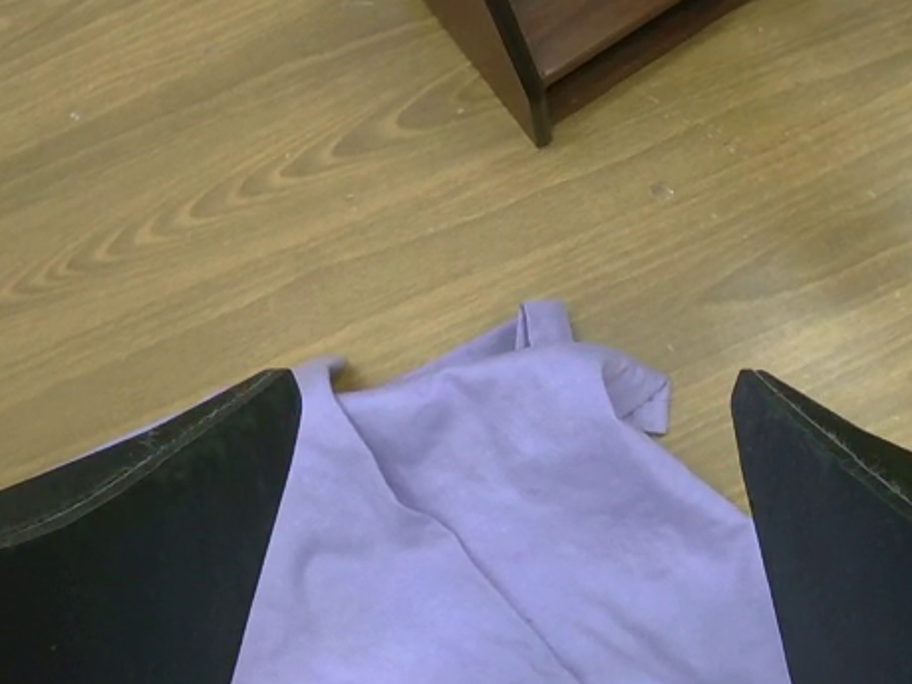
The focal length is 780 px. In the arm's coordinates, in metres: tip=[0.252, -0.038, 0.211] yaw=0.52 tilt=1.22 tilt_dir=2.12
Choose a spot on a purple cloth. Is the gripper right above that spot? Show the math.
Purple cloth: at (503, 577)
Going straight down, the gripper lands at: (567, 481)
Error right in the picture ≈ -0.028 m
Error up in the picture ≈ -0.036 m
Picture right, in the arm's axes = (cos(yaw), sin(yaw)) = (cos(0.52), sin(0.52)) = (0.868, 0.497)
Picture up, in the arm's axes = (-sin(yaw), cos(yaw)) = (-0.497, 0.868)
Move = error right * picture right + error up * picture up = -0.028 * (0.868, 0.497) + (-0.036) * (-0.497, 0.868) = (-0.006, -0.045) m
Goal = tip + move = (0.252, -0.038) + (-0.006, -0.045) = (0.246, -0.083) m
Length of the move = sqrt((-0.006)^2 + (-0.045)^2) = 0.045 m
Lined up (within 0.02 m)? 0.045 >= 0.02, so no
